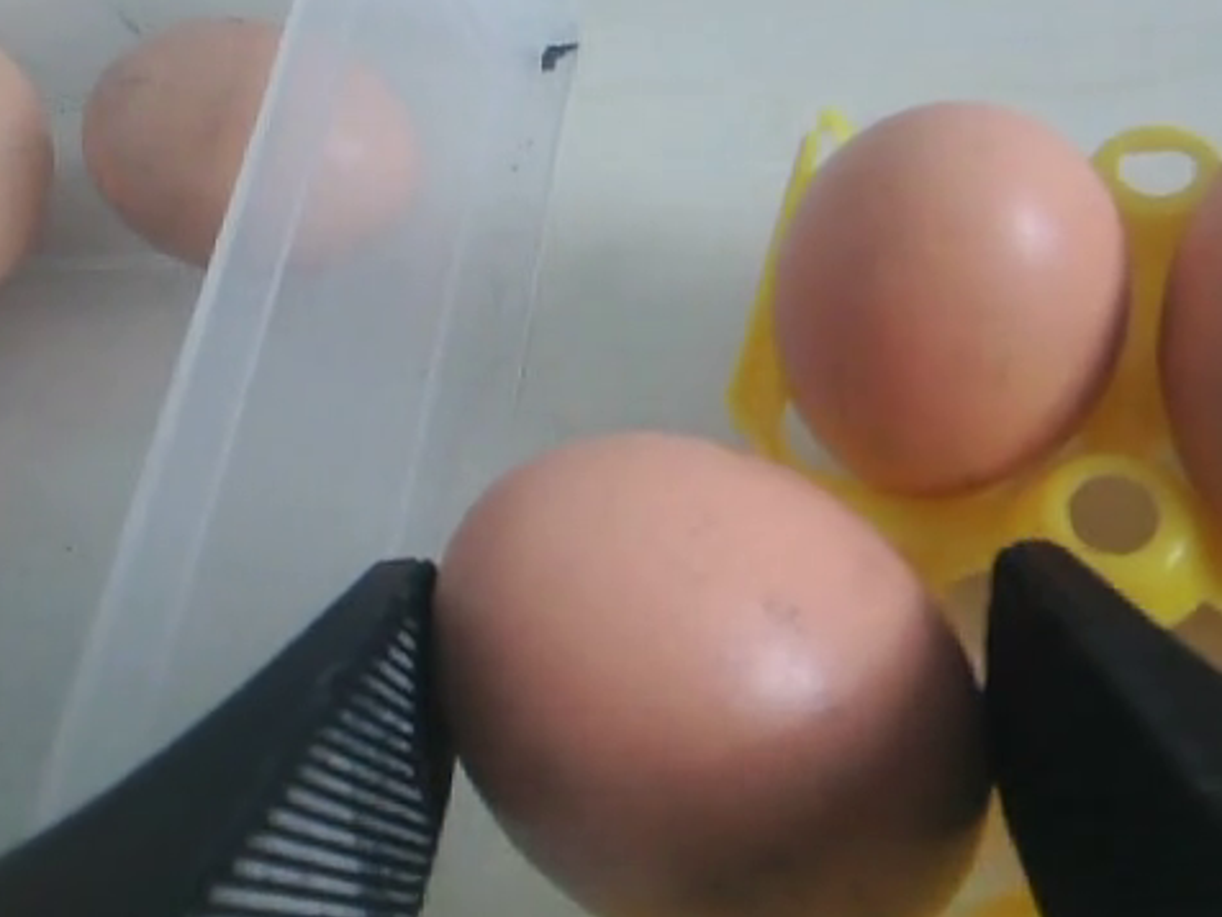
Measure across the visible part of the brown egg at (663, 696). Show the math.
Actual span: about 4.6 cm
Endpoints: (445, 696), (979, 696)
Span in pixels = 979 - 445 = 534 px
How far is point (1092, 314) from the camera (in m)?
0.134
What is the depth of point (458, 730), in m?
0.108
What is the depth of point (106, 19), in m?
0.235
